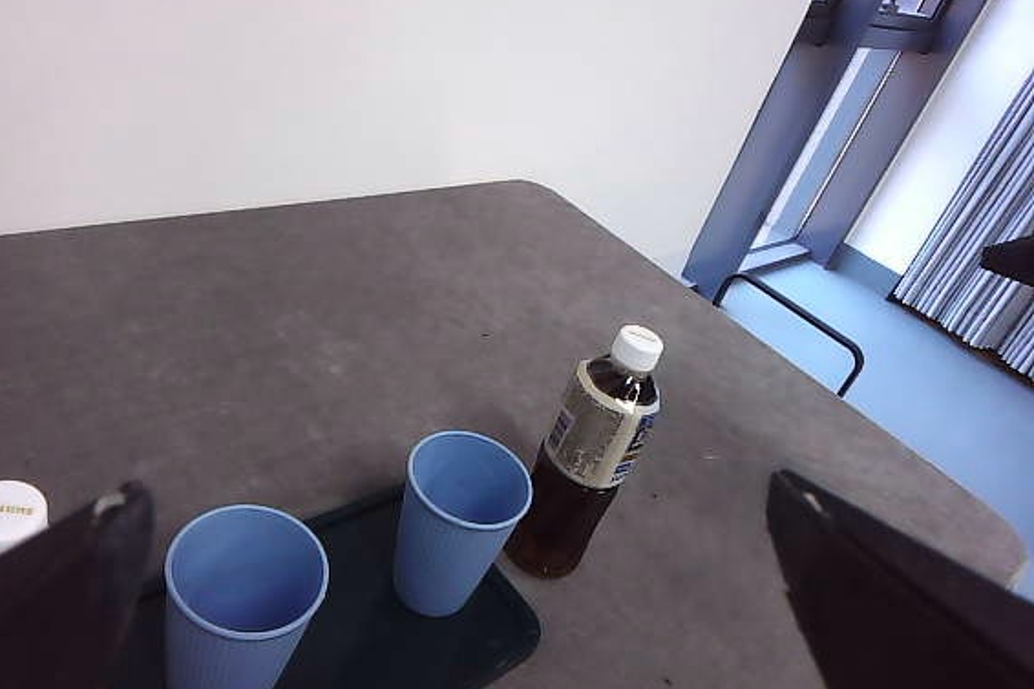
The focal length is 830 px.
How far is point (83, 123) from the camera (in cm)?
77.5
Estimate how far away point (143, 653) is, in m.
0.494
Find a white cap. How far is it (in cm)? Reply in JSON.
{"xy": [2, 516], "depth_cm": 30.5}
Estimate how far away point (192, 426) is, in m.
0.663
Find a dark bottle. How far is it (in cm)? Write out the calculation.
Location: (594, 450)
Edge pixels: (548, 434), (632, 470)
Size in the image = sqrt((632 - 548)**2 + (470 - 434)**2) = 91 px
True size ~ 6.4 cm
Depth = focal length * true size / size in the image = 830 * 6.4 / 91 = 58.4 cm
